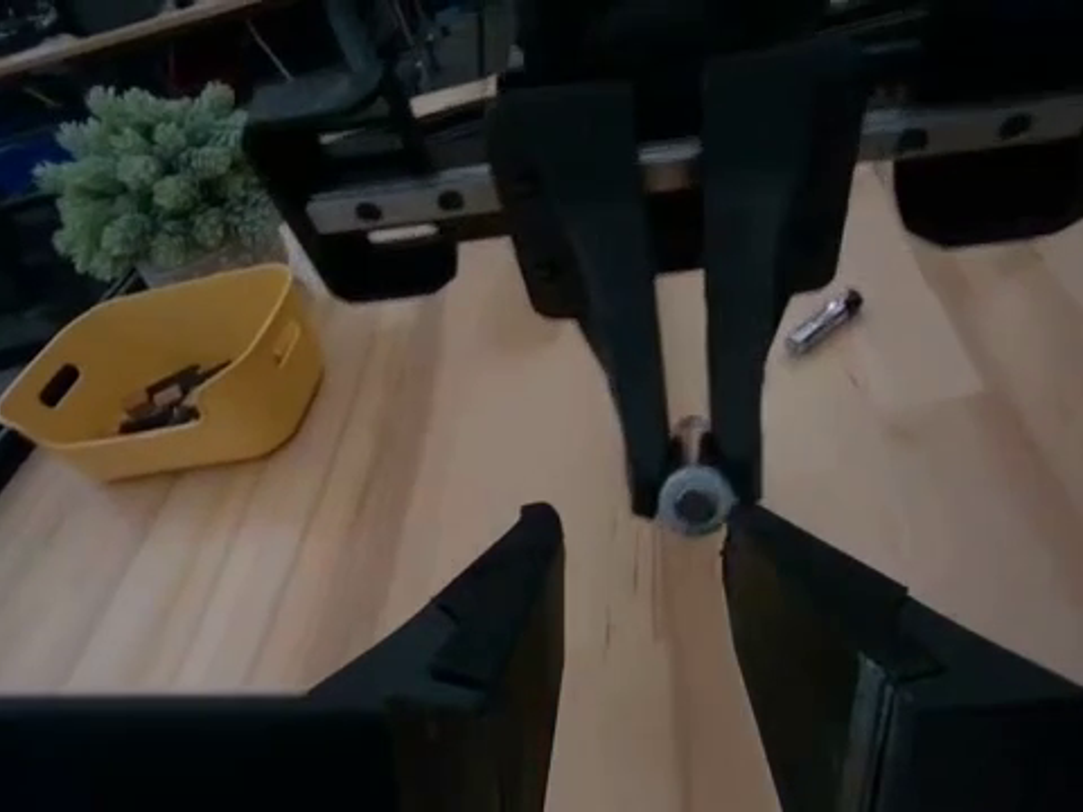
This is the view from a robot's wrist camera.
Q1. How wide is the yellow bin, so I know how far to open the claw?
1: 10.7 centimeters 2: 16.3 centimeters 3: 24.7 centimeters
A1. 2

